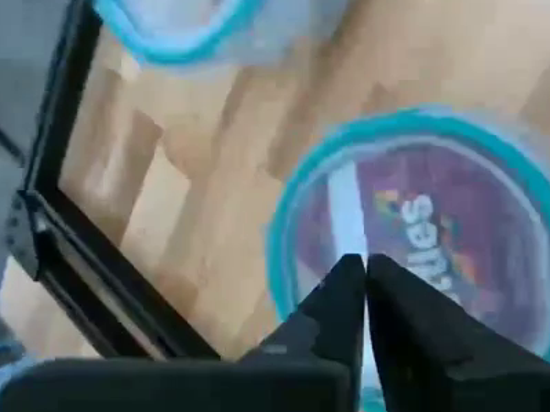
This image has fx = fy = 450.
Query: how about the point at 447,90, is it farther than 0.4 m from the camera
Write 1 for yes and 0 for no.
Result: 0
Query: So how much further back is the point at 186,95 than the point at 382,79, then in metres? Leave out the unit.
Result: 0.08
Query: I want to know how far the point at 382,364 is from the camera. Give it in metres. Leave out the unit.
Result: 0.08
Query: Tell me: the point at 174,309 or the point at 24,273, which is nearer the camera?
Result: point at 174,309
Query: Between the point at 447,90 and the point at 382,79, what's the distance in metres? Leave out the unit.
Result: 0.04
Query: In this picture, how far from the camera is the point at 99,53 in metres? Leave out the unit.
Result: 0.37
